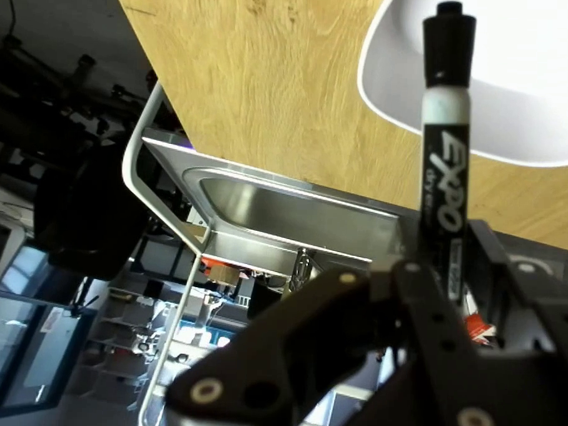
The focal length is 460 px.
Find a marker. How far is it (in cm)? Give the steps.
Location: (448, 28)
Opposite edges: (422, 151), (469, 152)
Size in pixels = sqrt((469 - 422)**2 + (152 - 151)**2) = 47 px
Real size ~ 1.6 cm
Distance from the camera = focal length * real size / size in pixels = 460 * 1.6 / 47 = 15.7 cm
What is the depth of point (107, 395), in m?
4.371
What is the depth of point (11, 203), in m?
2.582
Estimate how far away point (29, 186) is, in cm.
257.8
